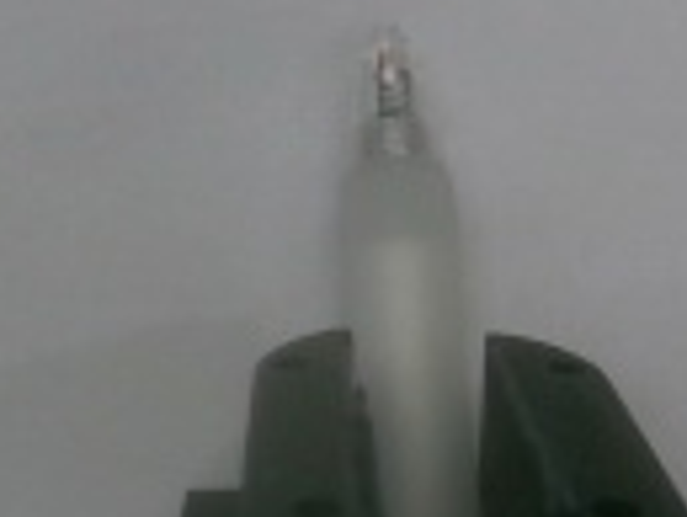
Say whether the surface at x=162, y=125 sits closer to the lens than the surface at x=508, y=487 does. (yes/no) No
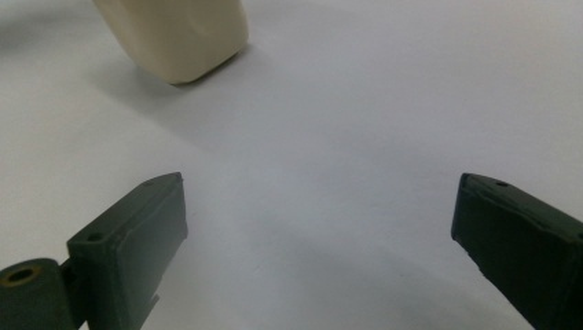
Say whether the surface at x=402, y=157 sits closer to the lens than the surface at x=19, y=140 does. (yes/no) Yes
